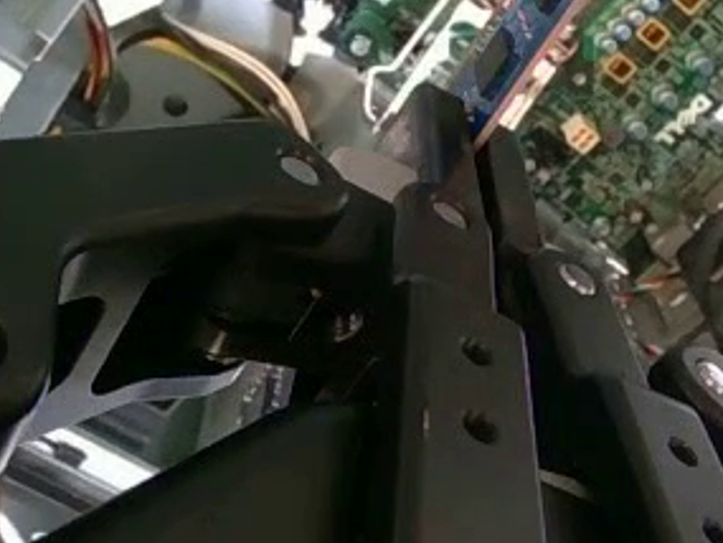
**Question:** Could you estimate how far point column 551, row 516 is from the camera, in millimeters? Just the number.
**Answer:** 87

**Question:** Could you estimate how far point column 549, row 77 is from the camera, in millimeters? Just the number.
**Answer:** 378

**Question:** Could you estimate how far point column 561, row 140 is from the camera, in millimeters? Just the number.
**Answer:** 400

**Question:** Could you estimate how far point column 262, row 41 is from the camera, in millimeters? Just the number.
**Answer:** 387

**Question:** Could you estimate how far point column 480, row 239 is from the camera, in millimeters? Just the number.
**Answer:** 118

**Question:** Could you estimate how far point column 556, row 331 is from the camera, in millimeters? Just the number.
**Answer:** 108

